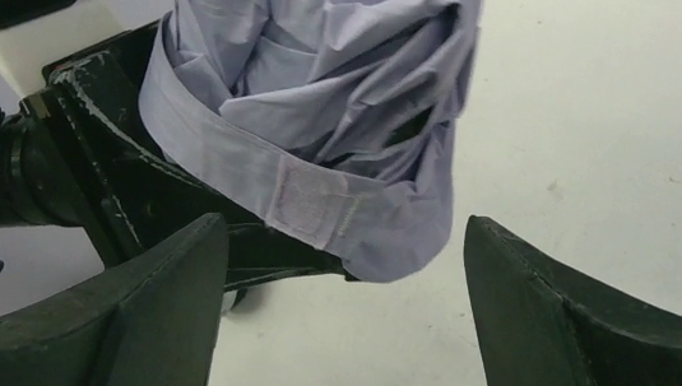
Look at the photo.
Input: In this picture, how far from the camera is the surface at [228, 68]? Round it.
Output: I'd estimate 0.16 metres.
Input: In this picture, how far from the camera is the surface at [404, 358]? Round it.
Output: I'd estimate 0.54 metres.
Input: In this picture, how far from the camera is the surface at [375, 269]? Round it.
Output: I'd estimate 0.17 metres.
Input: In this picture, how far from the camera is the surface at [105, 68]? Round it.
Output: I'd estimate 0.20 metres.
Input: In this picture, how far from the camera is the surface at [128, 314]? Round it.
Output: I'd estimate 0.08 metres.
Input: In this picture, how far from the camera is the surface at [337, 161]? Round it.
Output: I'd estimate 0.15 metres.
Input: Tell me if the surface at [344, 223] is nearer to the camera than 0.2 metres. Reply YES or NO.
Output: YES.
